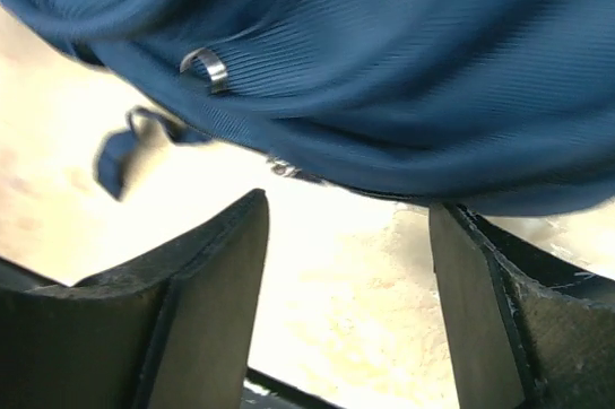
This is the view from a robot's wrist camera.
**Question:** Is the strap at (114, 155) rightward of where the gripper currently is?
A) No B) Yes
**Answer:** A

**Question:** How far in front of the end effector tip, along its axis, is the strap at (114, 155)?
A) 4.2 cm B) 8.5 cm C) 2.1 cm D) 1.0 cm
**Answer:** B

